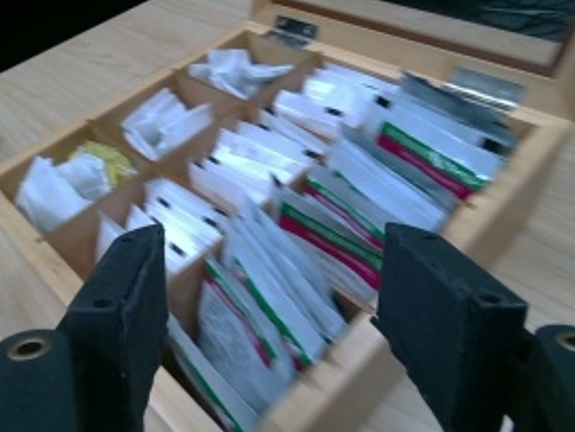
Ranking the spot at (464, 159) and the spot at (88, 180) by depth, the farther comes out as the spot at (88, 180).
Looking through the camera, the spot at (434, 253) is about 89 mm away.
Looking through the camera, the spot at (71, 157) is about 271 mm away.
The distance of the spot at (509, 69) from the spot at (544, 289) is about 118 mm.
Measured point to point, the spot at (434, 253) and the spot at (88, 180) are 217 mm apart.
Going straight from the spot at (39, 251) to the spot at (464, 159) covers 199 mm.
